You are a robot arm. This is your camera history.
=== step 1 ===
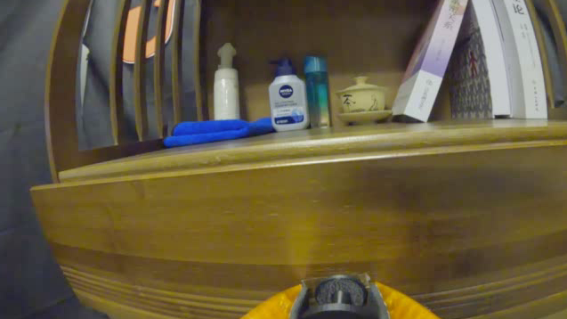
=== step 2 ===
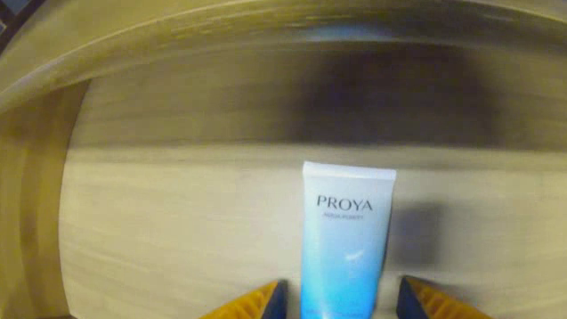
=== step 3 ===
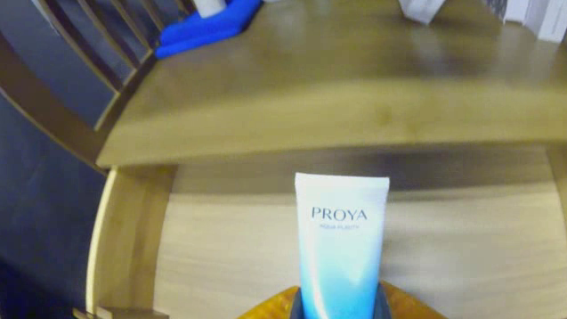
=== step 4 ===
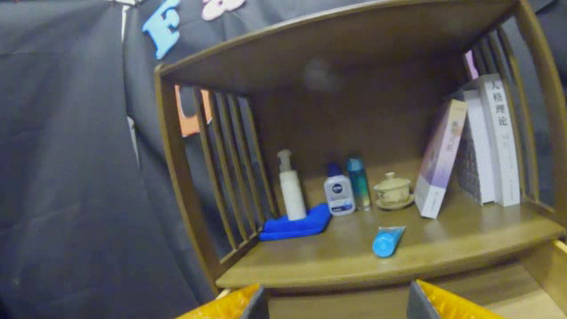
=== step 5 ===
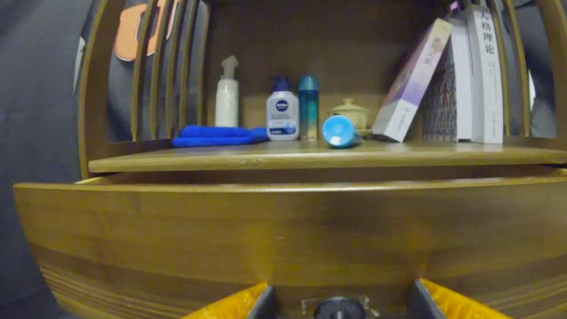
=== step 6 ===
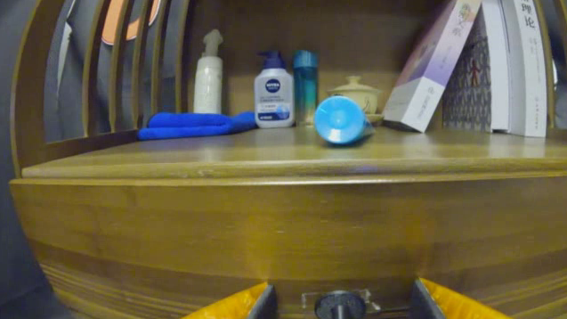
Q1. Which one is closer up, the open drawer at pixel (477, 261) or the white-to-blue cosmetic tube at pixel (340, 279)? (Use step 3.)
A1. The white-to-blue cosmetic tube.

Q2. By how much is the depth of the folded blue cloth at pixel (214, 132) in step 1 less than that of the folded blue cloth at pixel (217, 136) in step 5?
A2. 6.5 centimeters.

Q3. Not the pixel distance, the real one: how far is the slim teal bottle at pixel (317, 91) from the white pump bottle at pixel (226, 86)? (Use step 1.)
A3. About 16.6 centimeters.

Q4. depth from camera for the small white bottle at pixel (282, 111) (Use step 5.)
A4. About 55.4 centimeters.

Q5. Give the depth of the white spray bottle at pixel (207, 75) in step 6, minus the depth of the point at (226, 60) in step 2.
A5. 29.2 centimeters.

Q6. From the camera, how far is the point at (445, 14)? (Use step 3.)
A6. About 27.9 centimeters.

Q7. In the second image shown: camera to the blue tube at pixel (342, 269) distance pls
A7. About 10.9 centimeters.

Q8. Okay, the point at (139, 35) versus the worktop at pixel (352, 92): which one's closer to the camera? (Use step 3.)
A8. The worktop at pixel (352, 92).

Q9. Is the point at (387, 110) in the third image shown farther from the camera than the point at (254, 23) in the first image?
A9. Nope.

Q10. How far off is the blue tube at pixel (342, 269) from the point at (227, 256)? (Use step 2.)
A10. About 6.3 centimeters.

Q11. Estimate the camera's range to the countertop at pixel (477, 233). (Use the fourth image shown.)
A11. About 36.0 centimeters.

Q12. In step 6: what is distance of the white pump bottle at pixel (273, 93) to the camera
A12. About 45.0 centimeters.

